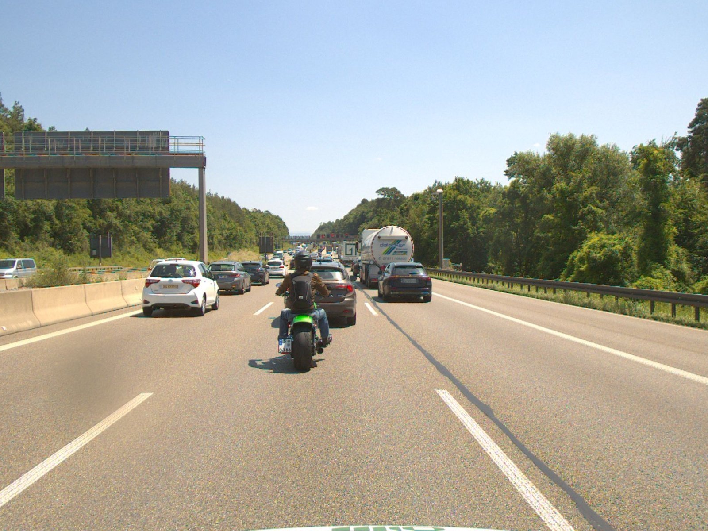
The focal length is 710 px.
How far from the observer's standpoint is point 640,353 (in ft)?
40.7

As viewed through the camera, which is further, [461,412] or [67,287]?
[67,287]

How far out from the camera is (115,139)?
146 ft

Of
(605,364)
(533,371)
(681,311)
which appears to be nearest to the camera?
(533,371)

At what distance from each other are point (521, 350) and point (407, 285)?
14.1 meters

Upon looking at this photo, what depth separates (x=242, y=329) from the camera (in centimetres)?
1607

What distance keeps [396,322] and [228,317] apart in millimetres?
4601

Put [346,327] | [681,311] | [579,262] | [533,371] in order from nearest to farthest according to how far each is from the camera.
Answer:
[533,371] → [346,327] → [681,311] → [579,262]

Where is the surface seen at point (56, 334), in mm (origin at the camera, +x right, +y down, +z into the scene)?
(-6216, 1373, 14896)

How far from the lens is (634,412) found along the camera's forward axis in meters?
7.57

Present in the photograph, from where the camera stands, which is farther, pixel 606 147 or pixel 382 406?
pixel 606 147

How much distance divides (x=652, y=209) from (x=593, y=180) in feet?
56.3

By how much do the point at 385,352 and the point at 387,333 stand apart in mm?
3148

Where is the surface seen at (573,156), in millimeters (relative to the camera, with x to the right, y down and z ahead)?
(19597, -9261, 63840)

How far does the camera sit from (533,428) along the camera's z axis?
6823 mm

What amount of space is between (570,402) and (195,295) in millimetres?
13003

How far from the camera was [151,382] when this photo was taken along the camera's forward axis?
9096 millimetres

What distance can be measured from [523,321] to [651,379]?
903cm

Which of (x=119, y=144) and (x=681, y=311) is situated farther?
(x=119, y=144)

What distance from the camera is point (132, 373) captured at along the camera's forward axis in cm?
981

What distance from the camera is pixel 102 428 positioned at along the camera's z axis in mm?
6579

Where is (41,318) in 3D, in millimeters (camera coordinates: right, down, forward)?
(-7146, 1155, 16331)

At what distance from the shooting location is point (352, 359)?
11.5 meters
